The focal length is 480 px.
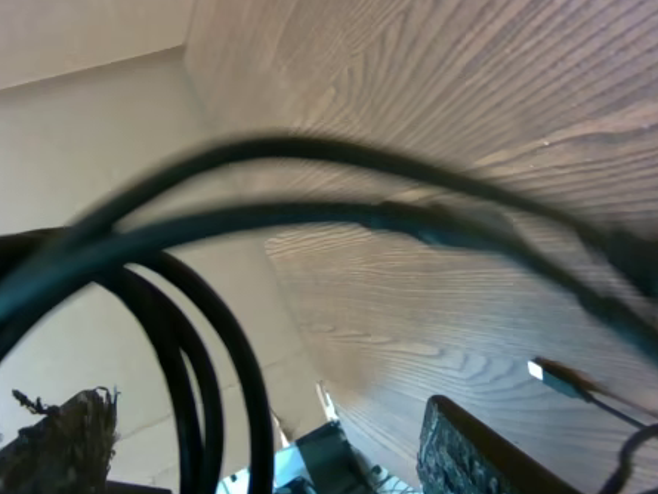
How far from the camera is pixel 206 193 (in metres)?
0.89

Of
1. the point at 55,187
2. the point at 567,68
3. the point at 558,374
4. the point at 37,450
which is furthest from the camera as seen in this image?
the point at 55,187

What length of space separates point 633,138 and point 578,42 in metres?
0.06

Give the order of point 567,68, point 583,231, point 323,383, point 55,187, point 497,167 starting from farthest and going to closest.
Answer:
point 323,383, point 55,187, point 497,167, point 583,231, point 567,68

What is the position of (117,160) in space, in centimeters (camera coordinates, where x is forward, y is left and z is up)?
(84.1, 38.8, 15.9)

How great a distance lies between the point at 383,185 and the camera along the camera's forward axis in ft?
1.53

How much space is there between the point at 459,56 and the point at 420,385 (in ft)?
1.24

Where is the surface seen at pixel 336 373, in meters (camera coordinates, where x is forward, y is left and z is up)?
(0.839, -0.010, -0.218)

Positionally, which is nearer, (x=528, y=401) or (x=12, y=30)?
(x=528, y=401)

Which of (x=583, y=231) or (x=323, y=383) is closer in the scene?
(x=583, y=231)

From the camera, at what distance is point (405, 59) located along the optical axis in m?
0.37

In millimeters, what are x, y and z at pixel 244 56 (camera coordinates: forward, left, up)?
(626, 113, 253)

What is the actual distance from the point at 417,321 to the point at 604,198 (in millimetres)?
263

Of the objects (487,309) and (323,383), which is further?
(323,383)

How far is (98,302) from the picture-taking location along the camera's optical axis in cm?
80.2

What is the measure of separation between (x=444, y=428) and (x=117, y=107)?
91.4cm

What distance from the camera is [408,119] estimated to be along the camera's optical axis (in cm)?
39.5

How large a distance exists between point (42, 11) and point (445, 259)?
0.59m

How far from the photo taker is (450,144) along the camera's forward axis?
368 mm

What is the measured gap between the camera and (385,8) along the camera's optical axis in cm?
36.6

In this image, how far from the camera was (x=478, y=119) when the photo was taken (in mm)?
335

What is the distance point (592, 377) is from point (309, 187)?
1.223 ft

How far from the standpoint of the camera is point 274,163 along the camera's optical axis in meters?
0.69
